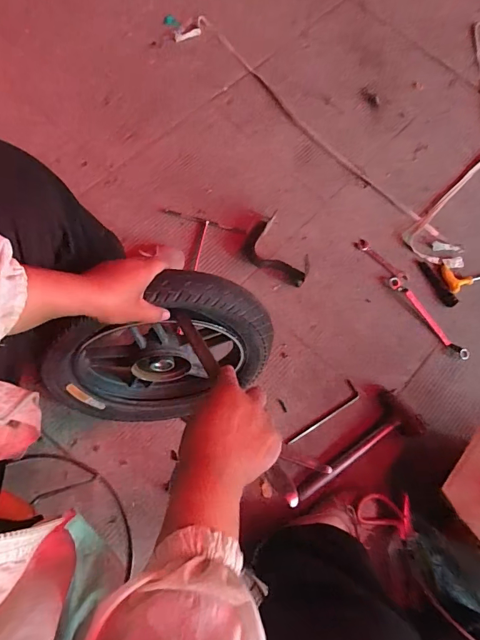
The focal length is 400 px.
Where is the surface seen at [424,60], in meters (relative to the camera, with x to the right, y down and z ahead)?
(0.532, -0.750, 1.161)

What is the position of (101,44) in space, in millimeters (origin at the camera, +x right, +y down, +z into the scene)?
(-361, -720, 1049)

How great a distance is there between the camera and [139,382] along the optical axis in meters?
0.73

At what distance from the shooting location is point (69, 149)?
96.1 cm

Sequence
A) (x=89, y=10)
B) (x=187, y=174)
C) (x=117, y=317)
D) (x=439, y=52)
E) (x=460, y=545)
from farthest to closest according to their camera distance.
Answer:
(x=439, y=52)
(x=89, y=10)
(x=187, y=174)
(x=460, y=545)
(x=117, y=317)

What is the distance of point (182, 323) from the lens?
1.721ft

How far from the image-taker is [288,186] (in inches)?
38.18

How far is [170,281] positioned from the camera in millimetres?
503

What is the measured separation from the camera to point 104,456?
737 mm

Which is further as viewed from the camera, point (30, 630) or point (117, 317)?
point (117, 317)

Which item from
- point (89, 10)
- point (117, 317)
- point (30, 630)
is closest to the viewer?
point (30, 630)

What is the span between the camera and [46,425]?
2.433 ft

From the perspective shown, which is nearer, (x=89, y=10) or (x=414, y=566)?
(x=414, y=566)

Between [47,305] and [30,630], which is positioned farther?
[47,305]

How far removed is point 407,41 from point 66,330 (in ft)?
4.24

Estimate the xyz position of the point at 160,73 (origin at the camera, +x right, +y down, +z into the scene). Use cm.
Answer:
(-20.6, -63.6, 103.7)

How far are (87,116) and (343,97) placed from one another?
65.7cm

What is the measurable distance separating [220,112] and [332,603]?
1028mm

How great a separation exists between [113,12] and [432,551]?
146.4cm

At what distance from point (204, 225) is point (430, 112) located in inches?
27.65

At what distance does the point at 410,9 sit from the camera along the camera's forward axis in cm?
129.0

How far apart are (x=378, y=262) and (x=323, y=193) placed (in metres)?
0.21

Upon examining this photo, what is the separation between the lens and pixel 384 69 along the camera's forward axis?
108.3 cm
